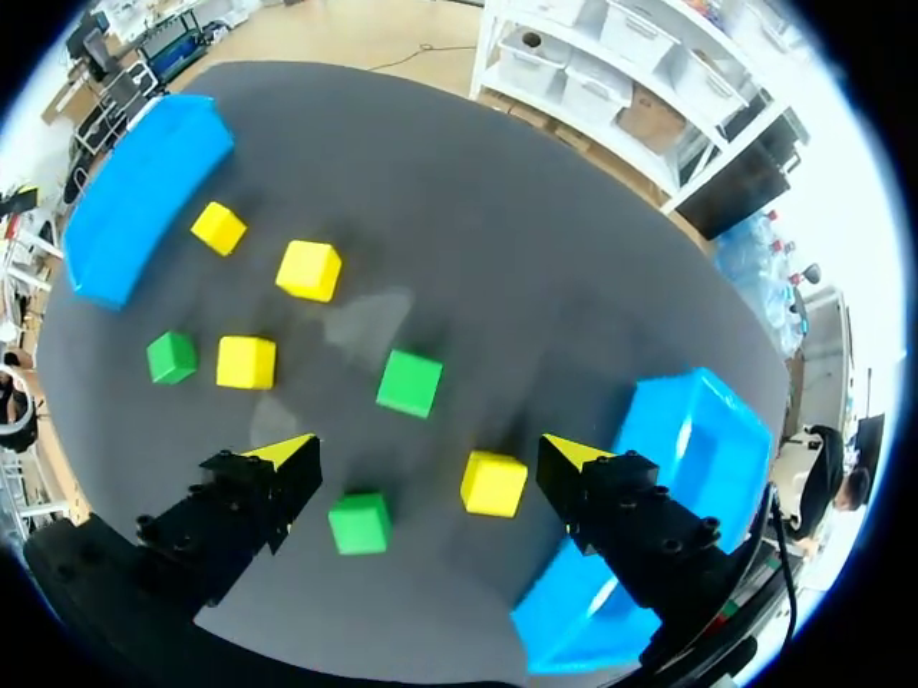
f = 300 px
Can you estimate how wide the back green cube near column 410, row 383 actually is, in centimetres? About 2.9 cm, judging by the image.
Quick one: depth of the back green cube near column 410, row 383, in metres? The back green cube near column 410, row 383 sits about 0.161 m away.
